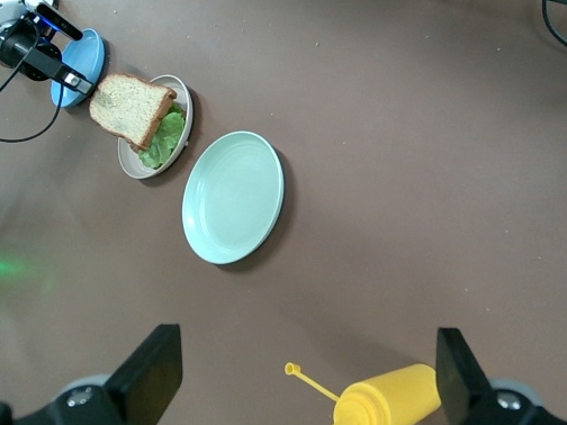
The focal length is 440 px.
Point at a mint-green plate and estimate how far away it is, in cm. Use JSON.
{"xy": [234, 187], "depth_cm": 66.5}
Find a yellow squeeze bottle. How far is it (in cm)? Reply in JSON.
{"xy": [381, 406], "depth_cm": 33.6}
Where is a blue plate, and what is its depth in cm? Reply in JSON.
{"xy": [84, 55], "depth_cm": 102.6}
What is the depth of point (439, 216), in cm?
49.2
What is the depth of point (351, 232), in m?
0.55
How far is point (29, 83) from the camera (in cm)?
121.1
